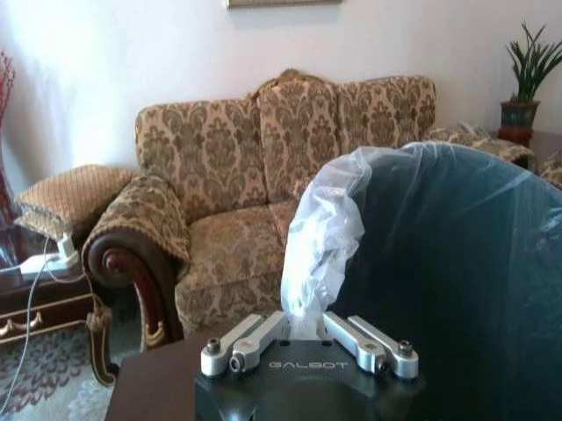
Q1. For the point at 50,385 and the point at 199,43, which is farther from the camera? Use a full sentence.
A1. Out of the point at 50,385 and the point at 199,43, the one further from the camera is the point at 199,43.

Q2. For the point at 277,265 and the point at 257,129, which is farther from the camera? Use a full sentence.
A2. Out of the point at 277,265 and the point at 257,129, the one further from the camera is the point at 257,129.

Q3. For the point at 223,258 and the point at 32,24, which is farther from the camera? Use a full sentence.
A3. Out of the point at 223,258 and the point at 32,24, the one further from the camera is the point at 32,24.

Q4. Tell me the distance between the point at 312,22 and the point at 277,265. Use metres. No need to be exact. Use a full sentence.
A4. The distance from the point at 312,22 to the point at 277,265 is 1.4 meters.

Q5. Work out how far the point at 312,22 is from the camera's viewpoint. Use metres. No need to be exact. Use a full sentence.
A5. The point at 312,22 appears at a camera distance of 2.0 meters.

